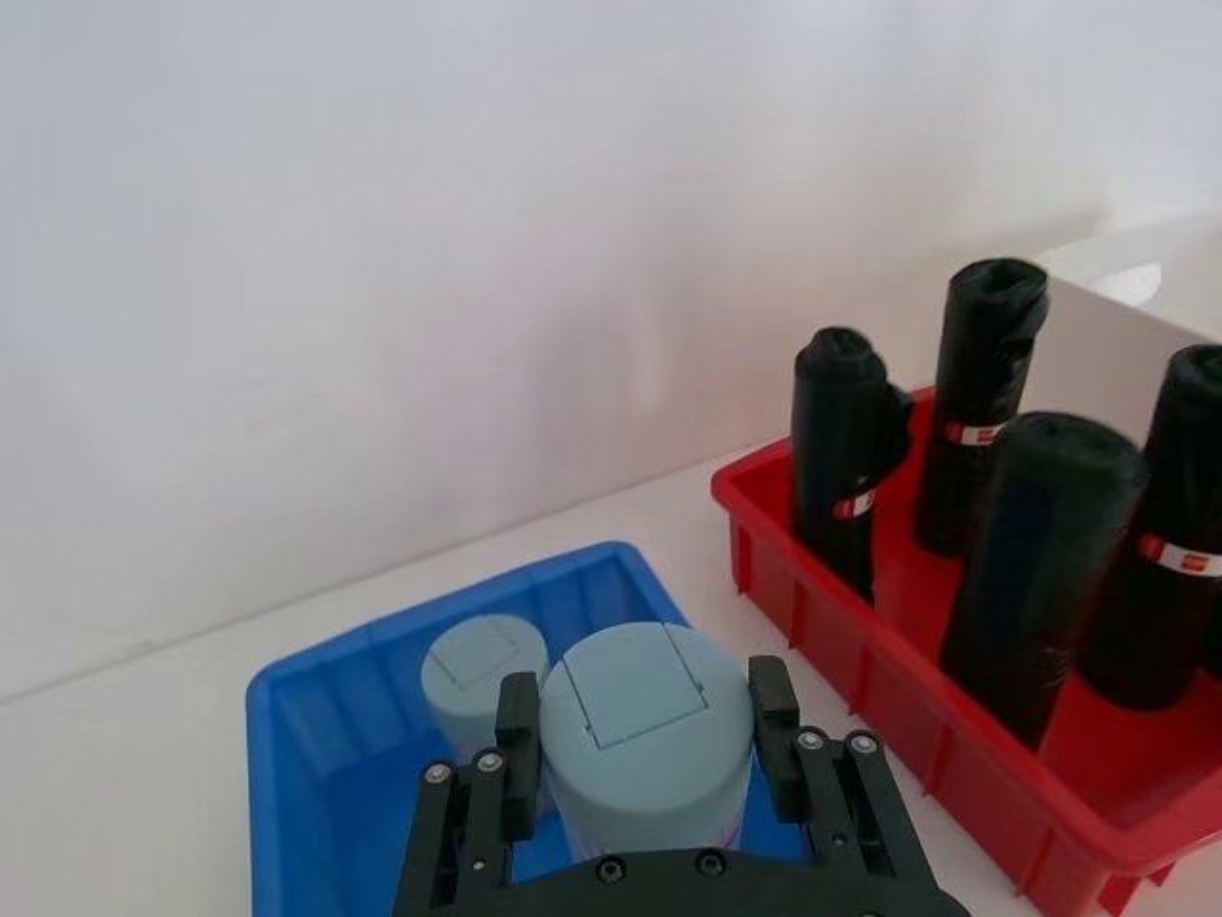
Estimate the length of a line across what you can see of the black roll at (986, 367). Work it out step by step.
Actual size ~ 15.9 cm
Opposite edges: (958, 553), (1004, 258)
Size in the image = sqrt((1004 - 958)**2 + (553 - 258)**2) = 299 px
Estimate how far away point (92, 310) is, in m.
0.325
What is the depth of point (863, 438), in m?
0.309
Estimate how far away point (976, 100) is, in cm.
47.1
